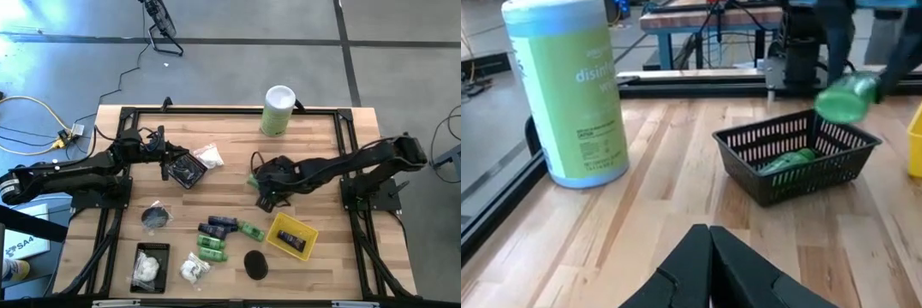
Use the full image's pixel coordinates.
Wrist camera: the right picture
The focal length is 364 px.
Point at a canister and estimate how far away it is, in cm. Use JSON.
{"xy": [567, 87], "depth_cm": 38.8}
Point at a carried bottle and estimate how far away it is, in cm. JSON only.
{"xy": [845, 96], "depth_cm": 27.5}
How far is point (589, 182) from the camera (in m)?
0.453
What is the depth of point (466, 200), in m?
2.181
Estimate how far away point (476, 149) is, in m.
2.814
